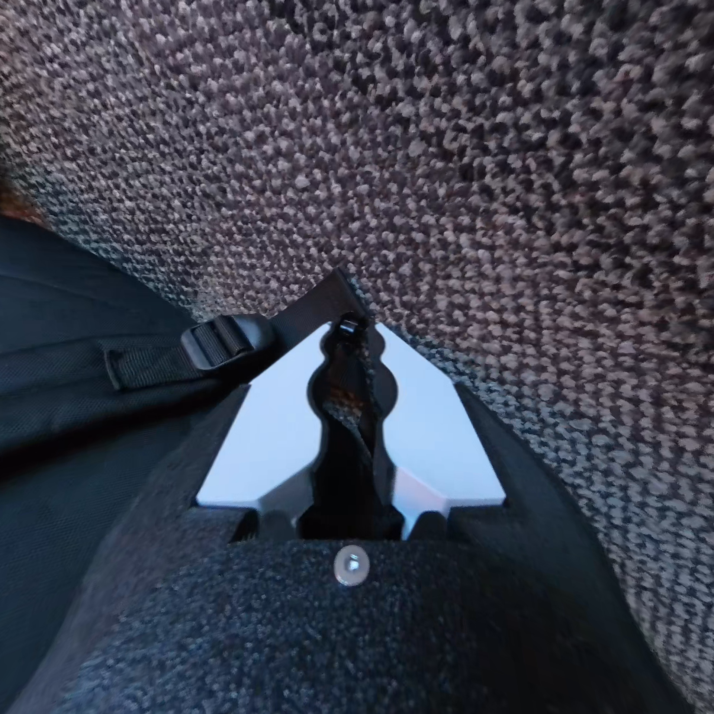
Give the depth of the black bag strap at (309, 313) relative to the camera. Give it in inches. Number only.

6.2

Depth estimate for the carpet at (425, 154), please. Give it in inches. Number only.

4.4

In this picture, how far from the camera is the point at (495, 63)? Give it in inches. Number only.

3.6

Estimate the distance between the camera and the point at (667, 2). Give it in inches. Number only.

3.0

